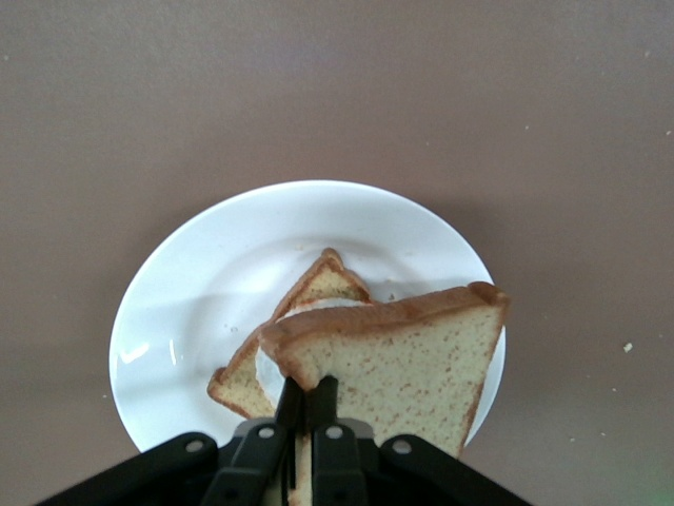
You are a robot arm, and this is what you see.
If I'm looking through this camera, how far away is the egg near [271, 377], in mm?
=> Maybe 204 mm.
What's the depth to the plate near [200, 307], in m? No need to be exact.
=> It's about 0.23 m away.
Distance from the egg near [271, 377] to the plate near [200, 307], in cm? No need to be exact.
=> Estimated: 6 cm.
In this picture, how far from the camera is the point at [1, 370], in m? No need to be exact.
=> Approximately 0.24 m.
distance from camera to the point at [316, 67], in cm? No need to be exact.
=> About 21 cm from the camera.
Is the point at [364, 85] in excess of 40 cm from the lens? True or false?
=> false
